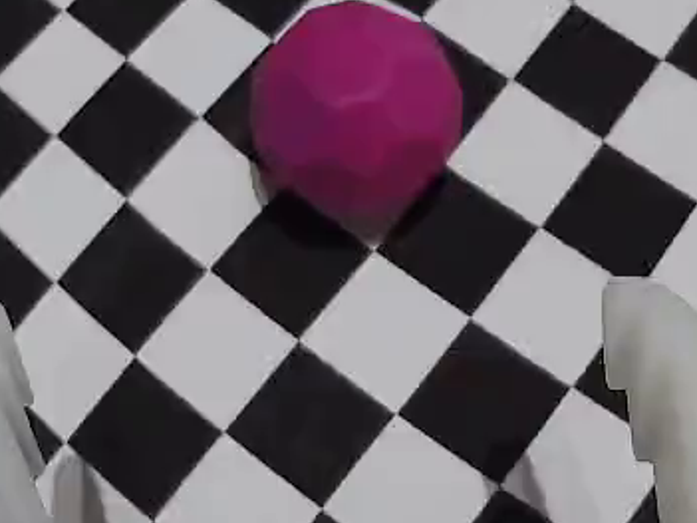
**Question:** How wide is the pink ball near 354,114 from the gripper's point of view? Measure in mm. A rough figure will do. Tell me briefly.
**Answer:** Just about 34 millimeters.

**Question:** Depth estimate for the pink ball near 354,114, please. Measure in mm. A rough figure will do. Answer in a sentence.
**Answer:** The pink ball near 354,114 sits about 159 millimeters away.

